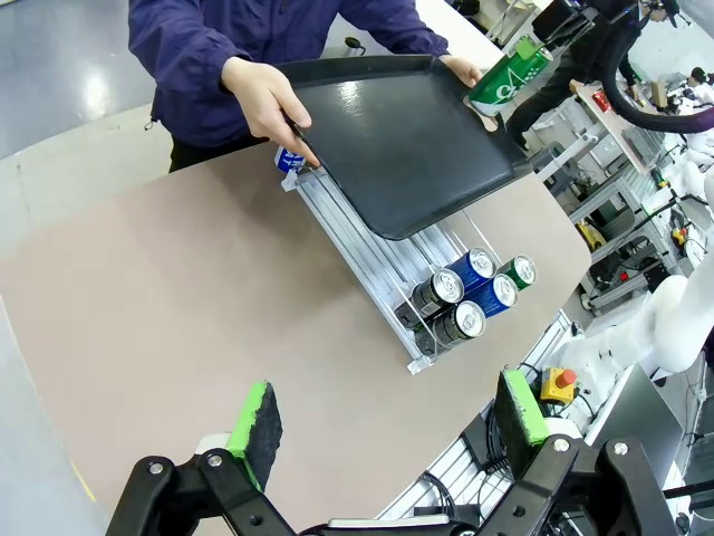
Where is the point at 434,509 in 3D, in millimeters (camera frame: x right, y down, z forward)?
(147, 446, 664)

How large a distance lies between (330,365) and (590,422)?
80.6cm

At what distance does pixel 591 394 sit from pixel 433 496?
1.718 feet

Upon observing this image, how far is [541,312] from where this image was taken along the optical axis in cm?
80.1

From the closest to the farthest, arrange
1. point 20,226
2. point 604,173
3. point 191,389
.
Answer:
1. point 191,389
2. point 20,226
3. point 604,173

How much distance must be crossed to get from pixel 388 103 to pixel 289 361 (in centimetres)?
41.0

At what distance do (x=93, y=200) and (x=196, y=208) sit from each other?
1.156 meters

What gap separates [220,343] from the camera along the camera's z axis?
0.513 meters

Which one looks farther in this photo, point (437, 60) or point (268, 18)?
point (437, 60)

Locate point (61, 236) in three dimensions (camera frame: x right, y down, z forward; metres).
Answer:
(-0.421, -0.053, 0.469)

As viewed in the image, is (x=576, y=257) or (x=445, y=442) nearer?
(x=445, y=442)

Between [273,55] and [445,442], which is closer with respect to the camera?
[445,442]

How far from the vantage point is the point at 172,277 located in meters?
0.520

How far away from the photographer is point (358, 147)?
514 millimetres

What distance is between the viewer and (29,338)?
39.7 centimetres

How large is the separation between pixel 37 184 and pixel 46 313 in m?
1.321

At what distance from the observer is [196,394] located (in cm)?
47.2

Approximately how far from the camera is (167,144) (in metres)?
1.626

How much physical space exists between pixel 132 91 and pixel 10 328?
5.686 ft

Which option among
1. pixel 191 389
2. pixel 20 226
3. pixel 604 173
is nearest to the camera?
pixel 191 389

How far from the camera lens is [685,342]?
0.626 m

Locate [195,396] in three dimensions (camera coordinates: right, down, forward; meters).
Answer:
(-0.204, 0.157, 0.470)

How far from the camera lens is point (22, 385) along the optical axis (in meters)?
0.394
